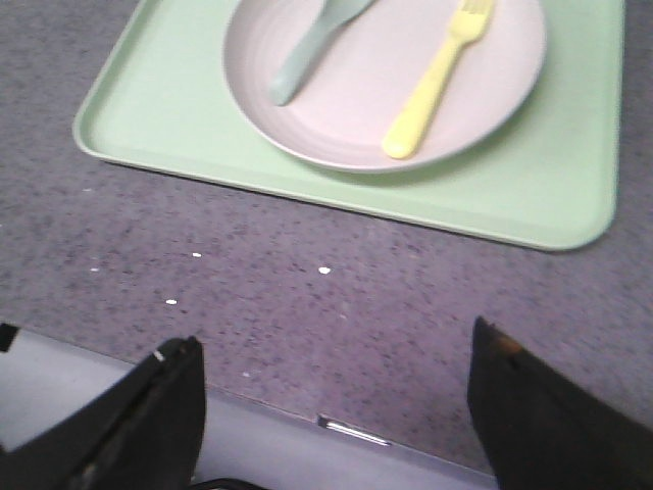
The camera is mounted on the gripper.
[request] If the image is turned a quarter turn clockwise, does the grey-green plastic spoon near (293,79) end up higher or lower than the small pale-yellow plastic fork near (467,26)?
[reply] Higher
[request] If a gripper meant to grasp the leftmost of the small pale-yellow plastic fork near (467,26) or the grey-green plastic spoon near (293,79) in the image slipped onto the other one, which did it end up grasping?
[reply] The small pale-yellow plastic fork
